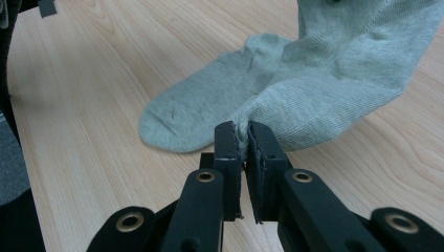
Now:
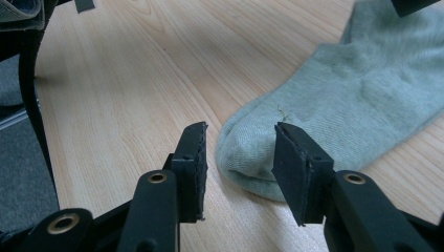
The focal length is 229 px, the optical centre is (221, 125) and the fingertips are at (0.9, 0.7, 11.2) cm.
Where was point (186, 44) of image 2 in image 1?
[131, 42]
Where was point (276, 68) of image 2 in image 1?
[198, 59]
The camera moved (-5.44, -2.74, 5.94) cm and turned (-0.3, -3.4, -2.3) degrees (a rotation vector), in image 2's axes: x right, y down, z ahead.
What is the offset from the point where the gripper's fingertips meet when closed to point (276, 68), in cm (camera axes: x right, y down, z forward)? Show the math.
Same point in image 1: (198, 59)
Lens distortion: small
With the camera's turn undone = (198, 59) rotated by (0.3, 3.4, 2.3) degrees = (214, 57)
Disparity in x = 214 - 276 = -62 px
Pixels from centre = 214 - 221 = -7 px
Depth = (focal length * move right - pixels from centre * move ahead) / disparity = (229 * (-5.44) - (-7) * 5.94) / (-62) = (-1245.76 - (-41.58)) / (-62) = -1204.18 / (-62) = 19.4 cm
Right of the camera = (x - centre x) * depth / focal length = (276 - 221) * 19.4 / 229 = 4.7 cm
Down from the camera = (y - centre y) * depth / focal length = (68 - 125) * 19.4 / 229 = -4.8 cm
Offset = (right, down, depth) - fingertips = (4.7, -4.8, 19.4) - (0.9, 0.7, 11.2) = (3.8, -5.5, 8.2) cm
Would the fingertips close on that exact spot? no
